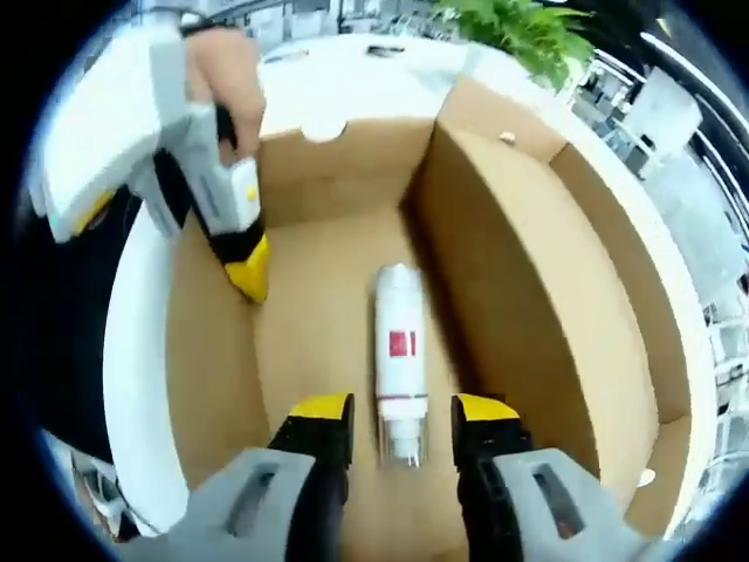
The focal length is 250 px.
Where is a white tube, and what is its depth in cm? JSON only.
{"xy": [399, 299], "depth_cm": 14.6}
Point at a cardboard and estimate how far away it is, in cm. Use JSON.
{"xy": [550, 316], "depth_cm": 8.8}
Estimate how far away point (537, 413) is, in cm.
9.3
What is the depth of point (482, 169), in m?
0.12
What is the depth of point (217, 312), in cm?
11.1
